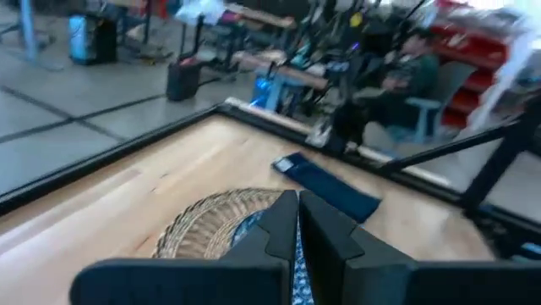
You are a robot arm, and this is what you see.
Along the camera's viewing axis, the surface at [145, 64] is 387.7 centimeters out.
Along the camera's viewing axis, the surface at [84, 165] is 44.3 centimeters out.
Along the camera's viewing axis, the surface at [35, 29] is 328.6 centimeters out.
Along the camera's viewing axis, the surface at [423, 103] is 215.0 centimeters out.
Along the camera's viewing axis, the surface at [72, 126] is 207.0 centimeters out.
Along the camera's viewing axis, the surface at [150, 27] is 439.5 centimeters out.
